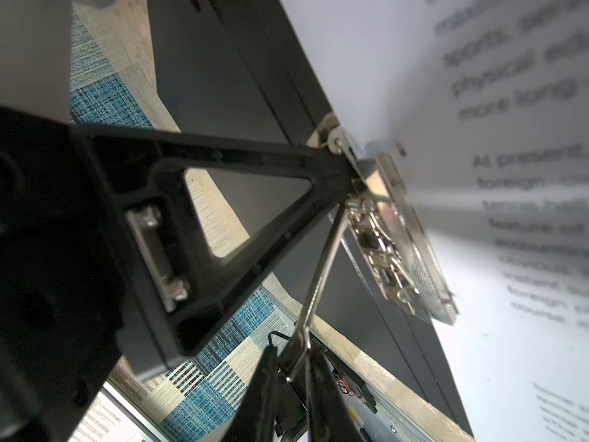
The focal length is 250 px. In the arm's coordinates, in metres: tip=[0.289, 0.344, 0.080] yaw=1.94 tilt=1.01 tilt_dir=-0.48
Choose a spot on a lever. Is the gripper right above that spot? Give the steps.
Lever: at (321, 275)
Going straight down, the gripper lands at: (384, 263)
Error right in the picture ≈ -0.013 m
Error up in the picture ≈ 0.010 m (measured parallel to the ground, though from here the point appears below the landing spot)
Picture right, in the arm's axes = (cos(yaw), sin(yaw)) = (cos(1.94), sin(1.94)) = (-0.361, 0.933)
Picture up, in the arm's axes = (-sin(yaw), cos(yaw)) = (-0.933, -0.361)
Move = error right × picture right + error up × picture up = -0.013 × (-0.361, 0.933) + 0.010 × (-0.933, -0.361) = (-0.005, -0.016) m
Goal = tip + move = (0.289, 0.344) + (-0.005, -0.016) = (0.284, 0.328) m
Distance to move = √((-0.005)² + (-0.016)²) = 0.017 m
Lined up (within 0.02 m)? 0.017 < 0.02, so yes
